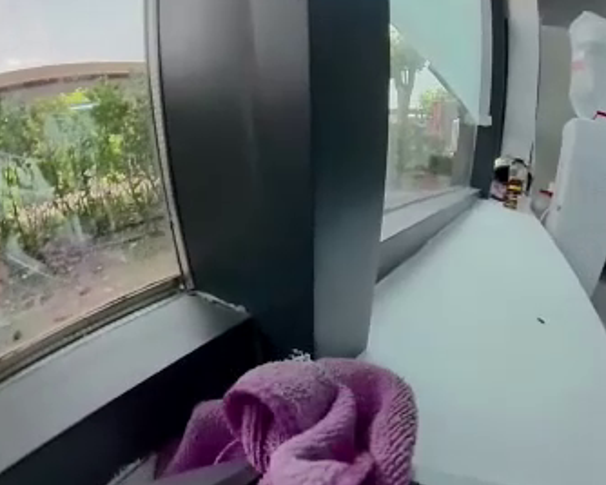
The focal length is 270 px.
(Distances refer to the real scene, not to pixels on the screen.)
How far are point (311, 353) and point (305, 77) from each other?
12.6 centimetres

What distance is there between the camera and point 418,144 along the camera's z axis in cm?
65.1

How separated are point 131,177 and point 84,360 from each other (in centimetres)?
12.2

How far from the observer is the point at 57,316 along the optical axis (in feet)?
0.45

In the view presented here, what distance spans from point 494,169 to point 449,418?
5.620 feet

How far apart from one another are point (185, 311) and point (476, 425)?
0.665 feet

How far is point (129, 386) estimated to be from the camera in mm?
101

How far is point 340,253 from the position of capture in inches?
5.44

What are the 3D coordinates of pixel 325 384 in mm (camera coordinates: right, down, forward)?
(8, 46, 81)

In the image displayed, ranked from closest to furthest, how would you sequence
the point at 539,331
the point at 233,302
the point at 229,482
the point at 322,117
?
the point at 229,482 → the point at 322,117 → the point at 233,302 → the point at 539,331

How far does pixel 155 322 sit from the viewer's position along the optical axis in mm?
154

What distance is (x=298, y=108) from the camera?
107 millimetres

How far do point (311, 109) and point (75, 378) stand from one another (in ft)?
0.54

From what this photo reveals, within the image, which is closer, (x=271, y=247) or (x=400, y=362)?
(x=271, y=247)

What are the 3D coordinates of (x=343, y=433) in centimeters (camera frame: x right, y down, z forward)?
(1.2, 5.5, 6.7)

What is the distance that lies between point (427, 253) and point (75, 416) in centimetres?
47.4

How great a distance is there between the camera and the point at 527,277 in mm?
366

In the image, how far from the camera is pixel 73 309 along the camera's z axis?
0.15 meters

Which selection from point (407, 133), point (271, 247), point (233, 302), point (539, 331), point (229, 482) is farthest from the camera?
point (407, 133)

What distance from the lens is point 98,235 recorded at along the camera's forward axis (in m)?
0.16

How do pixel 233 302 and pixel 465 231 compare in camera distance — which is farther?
pixel 465 231

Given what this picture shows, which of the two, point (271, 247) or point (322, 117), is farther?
point (271, 247)

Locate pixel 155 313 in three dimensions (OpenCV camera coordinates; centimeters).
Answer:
(-9.9, 4.3, 16.6)
